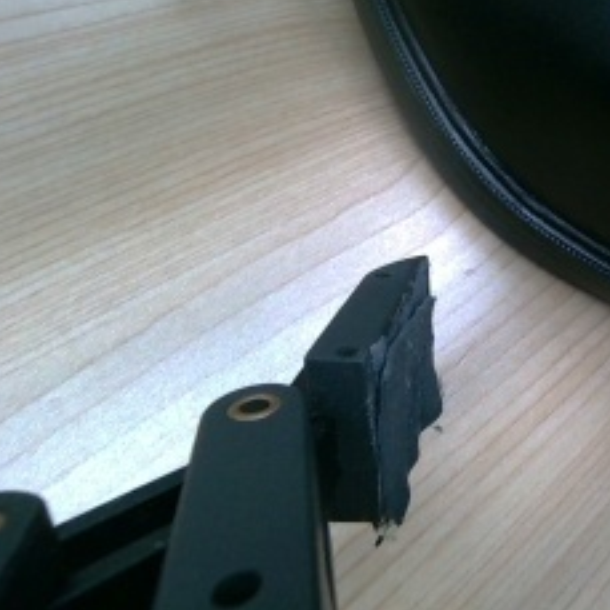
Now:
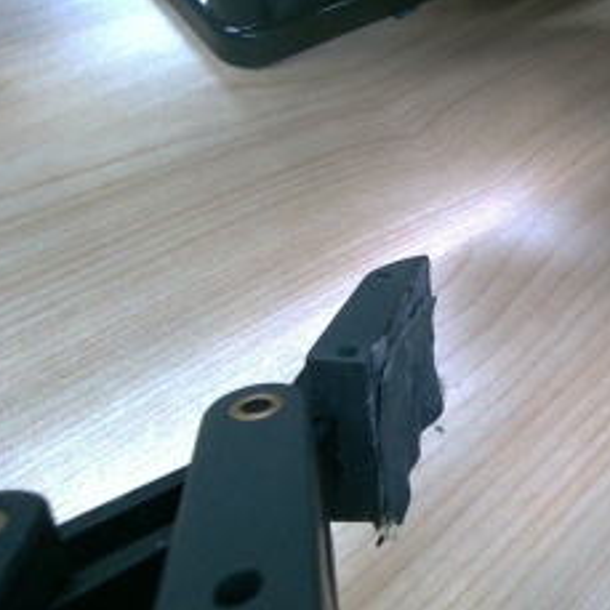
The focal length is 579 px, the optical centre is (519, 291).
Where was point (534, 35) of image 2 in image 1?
out of view
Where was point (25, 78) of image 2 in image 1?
out of view
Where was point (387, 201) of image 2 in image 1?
[327, 89]
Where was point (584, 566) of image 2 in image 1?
[539, 502]
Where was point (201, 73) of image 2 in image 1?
out of view
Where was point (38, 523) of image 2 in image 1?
on the gripper
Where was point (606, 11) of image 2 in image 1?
out of view
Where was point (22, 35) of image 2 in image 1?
out of view
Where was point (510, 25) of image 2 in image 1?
out of view
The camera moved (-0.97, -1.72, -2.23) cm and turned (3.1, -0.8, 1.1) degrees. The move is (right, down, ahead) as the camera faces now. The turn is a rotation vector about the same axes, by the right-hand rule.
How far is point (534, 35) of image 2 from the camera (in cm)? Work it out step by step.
Match in image 1: out of view, so can't triangulate
Estimated depth ~ 23.7 cm
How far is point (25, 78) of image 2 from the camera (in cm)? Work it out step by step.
Match in image 1: out of view, so can't triangulate
Estimated depth ~ 17.0 cm
